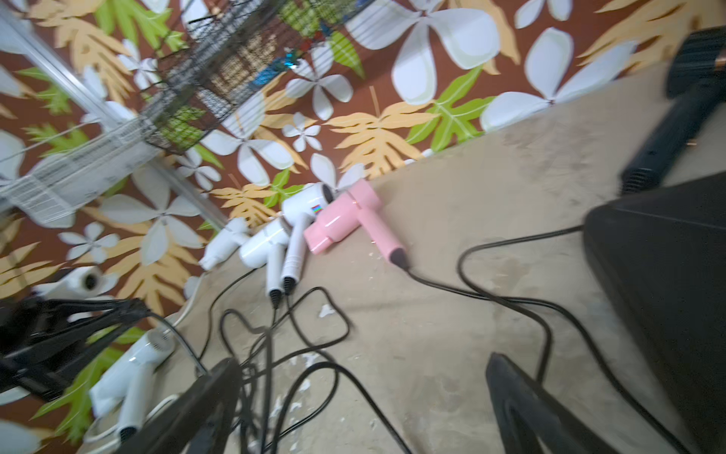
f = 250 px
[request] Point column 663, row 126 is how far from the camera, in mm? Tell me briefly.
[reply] Point column 663, row 126 lies at roughly 263mm from the camera.
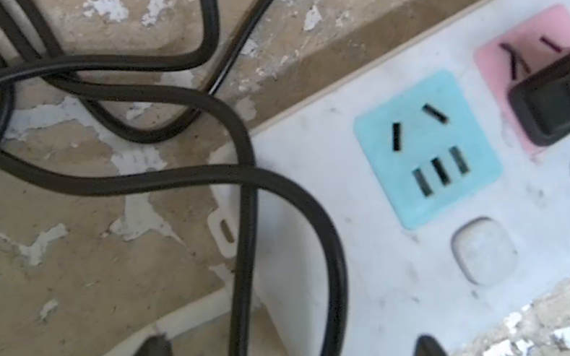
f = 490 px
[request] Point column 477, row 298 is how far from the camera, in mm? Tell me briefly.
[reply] Point column 477, row 298 lies at roughly 142mm from the camera.
